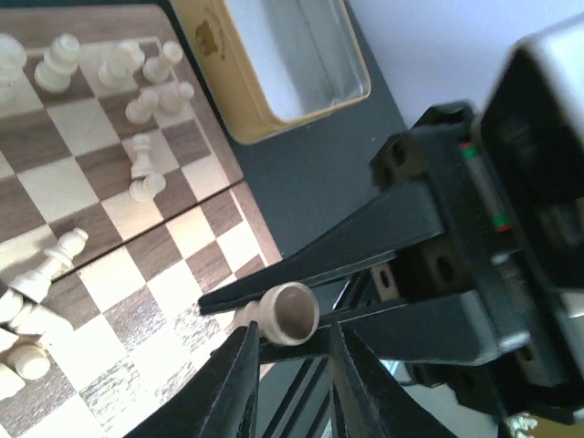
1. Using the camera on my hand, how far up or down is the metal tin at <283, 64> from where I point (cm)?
up 5.8 cm
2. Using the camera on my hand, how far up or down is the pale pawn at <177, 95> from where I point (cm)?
up 4.4 cm
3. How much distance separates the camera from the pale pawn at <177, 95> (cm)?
24.2 cm
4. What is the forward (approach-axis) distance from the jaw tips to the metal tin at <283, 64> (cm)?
36.0 cm
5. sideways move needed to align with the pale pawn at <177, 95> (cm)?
left 8.2 cm
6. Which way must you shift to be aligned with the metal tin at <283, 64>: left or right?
left
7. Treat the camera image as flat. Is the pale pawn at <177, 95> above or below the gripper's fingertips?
above
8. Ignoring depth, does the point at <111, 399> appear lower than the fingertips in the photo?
yes
